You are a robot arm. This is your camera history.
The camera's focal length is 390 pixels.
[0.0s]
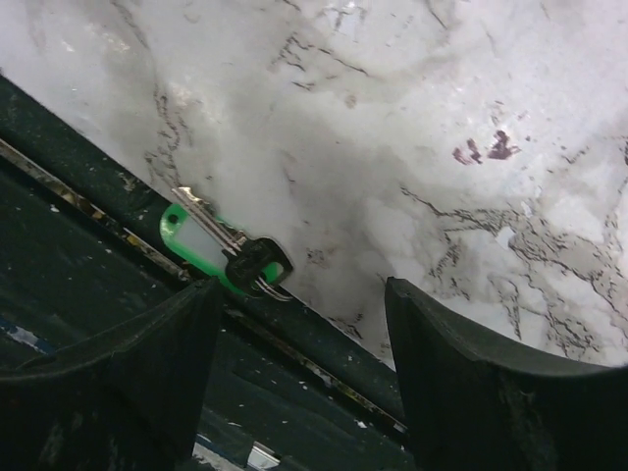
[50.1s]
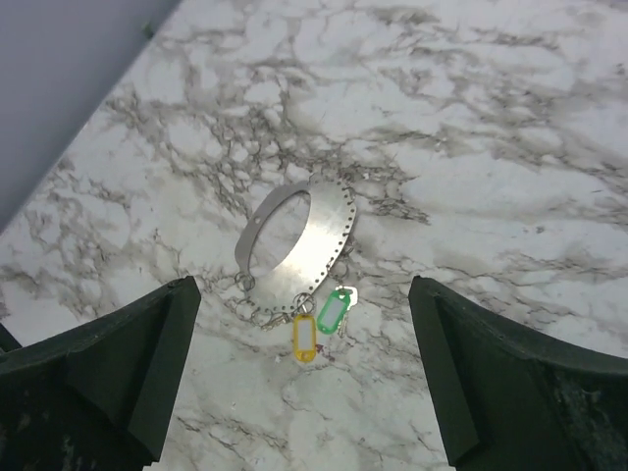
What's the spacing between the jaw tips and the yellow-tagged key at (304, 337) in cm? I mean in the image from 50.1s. 25.8 cm
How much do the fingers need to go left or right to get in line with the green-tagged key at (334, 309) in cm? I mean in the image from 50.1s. 2.4 cm right
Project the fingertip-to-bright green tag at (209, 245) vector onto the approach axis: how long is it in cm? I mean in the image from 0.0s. 1.2 cm
